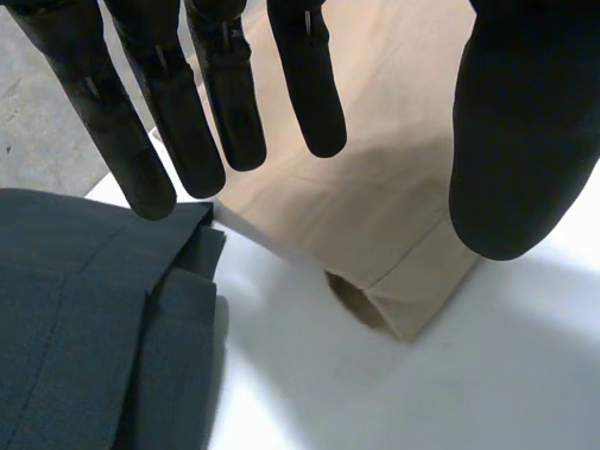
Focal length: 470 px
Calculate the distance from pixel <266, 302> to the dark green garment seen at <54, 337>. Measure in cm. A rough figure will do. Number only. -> 8
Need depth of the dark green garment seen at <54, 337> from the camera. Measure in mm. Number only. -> 162
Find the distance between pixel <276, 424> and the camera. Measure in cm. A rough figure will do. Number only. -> 14
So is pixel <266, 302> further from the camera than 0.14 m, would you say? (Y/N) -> Y
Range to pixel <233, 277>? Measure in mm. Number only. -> 217
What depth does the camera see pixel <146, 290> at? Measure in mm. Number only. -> 180
